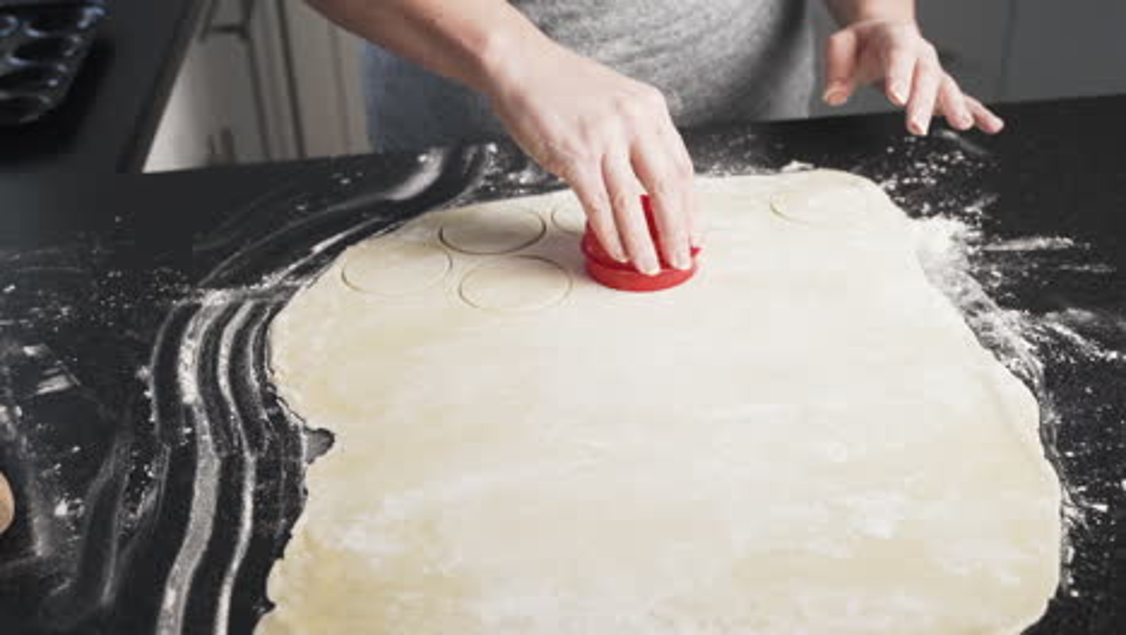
how much further is the surface at 544,246 than the surface at 184,470 from the cam
Answer in centimetres. Roughly is fine. 18
Depth reading at the circular cut in dough near 516,285? Answer in centimetres. Roughly is fine. 121
Give the 3D distance separating the circular cut in dough near 516,285 and the surface at 184,470. Answer in centimetres. Roughly is fine. 27
The surface at 629,176 is less than 270 centimeters from camera, true? Yes.
